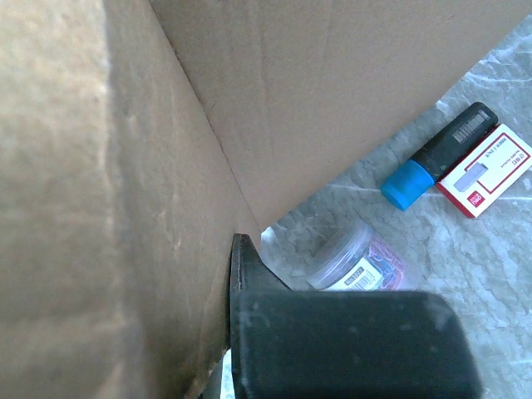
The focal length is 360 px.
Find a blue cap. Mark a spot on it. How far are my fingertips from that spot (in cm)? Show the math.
Where the fingertips would meet: at (232, 243), depth ≈ 14.9 cm
Blue cap: at (410, 180), depth ≈ 27.9 cm
Ahead = object depth - fingertip depth = 27.9 - 14.9 = 13.0 cm
Right of the fingertips ≈ 13.2 cm
Down from the fingertips ≈ -3.2 cm
Straight-line distance = √(ahead² + right² + down²) = √(13.0² + 13.2² + (-3.2)²) = 18.8 cm
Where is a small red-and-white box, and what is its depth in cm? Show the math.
Pixel: (483, 174)
Opposite edges: (454, 203), (521, 139)
Size in the image = √((521 - 454)² + (203 - 139)²) = 93 px
True size ≈ 7.1 cm
Distance = focal length × true size / size in the image = 360 × 7.1 / 93 = 27.5 cm
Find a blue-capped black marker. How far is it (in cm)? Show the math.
Pixel: (430, 164)
Opposite edges: (390, 200), (489, 109)
Size in the image = √((489 - 390)² + (200 - 109)²) = 134 px
True size ≈ 10.6 cm
Distance = focal length × true size / size in the image = 360 × 10.6 / 134 = 28.5 cm
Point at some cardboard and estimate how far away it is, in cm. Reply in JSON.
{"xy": [314, 74], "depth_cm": 10.5}
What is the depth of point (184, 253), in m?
0.065
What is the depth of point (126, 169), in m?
0.045
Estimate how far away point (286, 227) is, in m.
0.297
